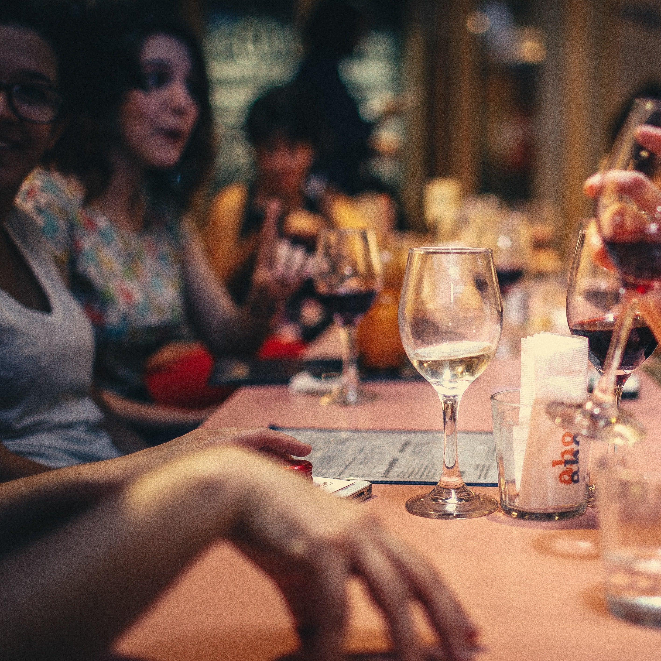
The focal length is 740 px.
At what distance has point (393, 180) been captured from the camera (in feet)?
20.4

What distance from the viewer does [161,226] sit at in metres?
2.12

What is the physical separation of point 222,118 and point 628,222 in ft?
18.0

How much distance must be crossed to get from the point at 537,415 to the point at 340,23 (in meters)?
3.59

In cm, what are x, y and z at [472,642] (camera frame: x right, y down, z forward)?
(9, 21, 49)

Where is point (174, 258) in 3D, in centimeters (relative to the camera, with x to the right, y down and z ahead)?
(-45, -20, 211)

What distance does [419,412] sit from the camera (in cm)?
116

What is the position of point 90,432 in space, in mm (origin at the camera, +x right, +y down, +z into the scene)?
(-448, 190, 1377)

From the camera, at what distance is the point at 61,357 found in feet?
4.10

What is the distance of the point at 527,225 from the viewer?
2.40 metres

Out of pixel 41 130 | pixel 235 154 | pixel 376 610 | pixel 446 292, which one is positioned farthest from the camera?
pixel 235 154

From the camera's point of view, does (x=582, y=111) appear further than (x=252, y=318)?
Yes

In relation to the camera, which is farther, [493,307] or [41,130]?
[41,130]

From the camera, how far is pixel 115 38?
181cm

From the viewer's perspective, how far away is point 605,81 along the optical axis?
6.11 m

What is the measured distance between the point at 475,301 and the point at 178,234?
1.57m

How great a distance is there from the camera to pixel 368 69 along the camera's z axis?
5.87 metres

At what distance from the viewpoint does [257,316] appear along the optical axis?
208 cm

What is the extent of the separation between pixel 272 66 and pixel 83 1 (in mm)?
4395

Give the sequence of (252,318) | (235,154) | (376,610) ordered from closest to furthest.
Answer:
(376,610), (252,318), (235,154)

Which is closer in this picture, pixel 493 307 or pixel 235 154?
pixel 493 307

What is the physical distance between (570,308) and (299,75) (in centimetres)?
339

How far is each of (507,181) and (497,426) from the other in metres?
6.01
